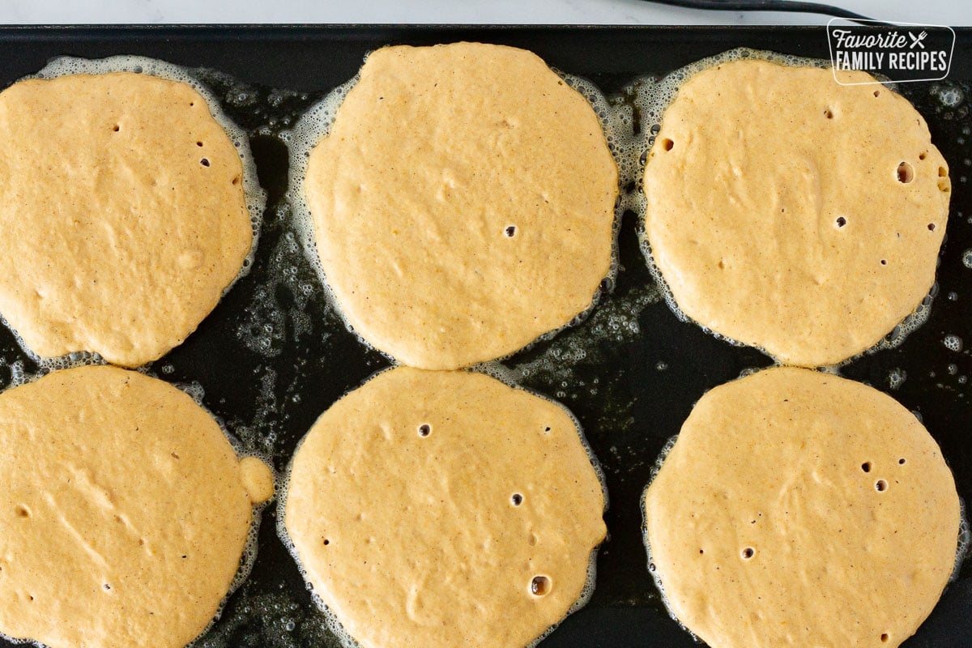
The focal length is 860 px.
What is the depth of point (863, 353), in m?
0.330
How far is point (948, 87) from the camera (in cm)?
33.4
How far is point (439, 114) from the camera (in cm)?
32.0
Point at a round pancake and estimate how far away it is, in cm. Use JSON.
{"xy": [462, 203], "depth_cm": 31.7}
